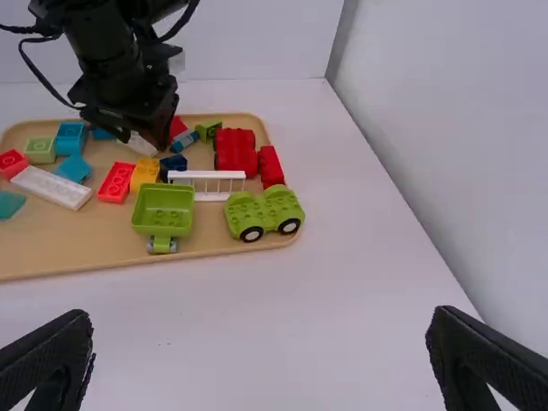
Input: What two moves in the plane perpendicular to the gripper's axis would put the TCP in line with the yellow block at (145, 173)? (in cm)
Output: left 15.0, down 9.8
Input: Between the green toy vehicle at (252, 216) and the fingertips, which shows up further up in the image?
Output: The green toy vehicle at (252, 216)
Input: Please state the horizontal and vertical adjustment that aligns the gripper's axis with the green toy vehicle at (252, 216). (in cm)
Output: left 1.2, down 13.5
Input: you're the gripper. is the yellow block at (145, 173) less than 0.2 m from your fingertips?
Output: No
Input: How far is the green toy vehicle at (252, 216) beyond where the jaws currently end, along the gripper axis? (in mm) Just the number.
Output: 307
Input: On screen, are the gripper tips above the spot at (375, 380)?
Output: Yes
